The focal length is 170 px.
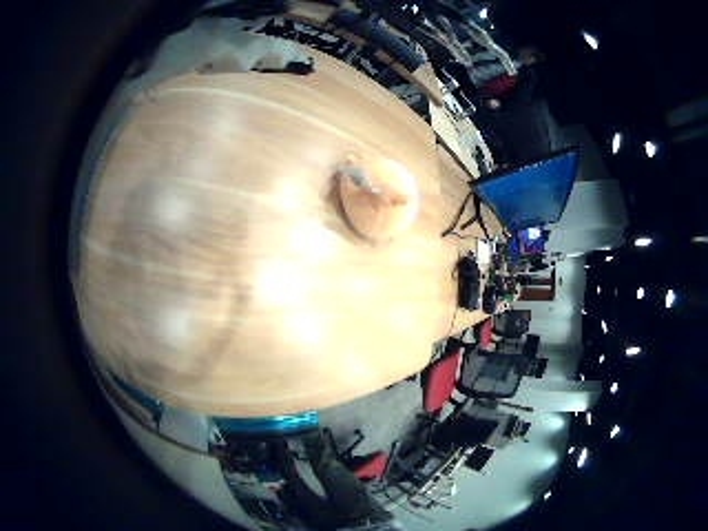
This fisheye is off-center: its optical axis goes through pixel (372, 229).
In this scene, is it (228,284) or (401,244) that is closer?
(228,284)

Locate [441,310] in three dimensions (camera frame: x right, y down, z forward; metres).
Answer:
(0.235, 0.229, 0.496)

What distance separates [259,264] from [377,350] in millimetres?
248

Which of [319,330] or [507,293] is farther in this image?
[507,293]

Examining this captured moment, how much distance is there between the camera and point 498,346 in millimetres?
1645

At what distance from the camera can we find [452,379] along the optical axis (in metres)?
1.003

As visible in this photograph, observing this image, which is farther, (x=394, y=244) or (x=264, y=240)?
(x=394, y=244)

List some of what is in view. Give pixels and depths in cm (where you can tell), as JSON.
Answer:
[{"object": "blue-lit monitor", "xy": [532, 184]}, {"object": "light wooden table", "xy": [220, 253], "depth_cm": 15.2}]

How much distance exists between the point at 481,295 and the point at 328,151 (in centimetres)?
94.7

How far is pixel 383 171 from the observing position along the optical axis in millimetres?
209

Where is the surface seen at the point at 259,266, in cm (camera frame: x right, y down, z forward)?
(-13.6, 3.1, 18.1)

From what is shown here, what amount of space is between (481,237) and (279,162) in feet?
3.081

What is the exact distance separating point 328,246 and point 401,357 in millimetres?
284

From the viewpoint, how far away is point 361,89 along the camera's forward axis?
0.312m

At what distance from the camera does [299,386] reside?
18.4 cm

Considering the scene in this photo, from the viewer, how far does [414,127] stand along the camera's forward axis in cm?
42.4

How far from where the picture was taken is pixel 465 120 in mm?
908

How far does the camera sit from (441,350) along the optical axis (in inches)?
45.77
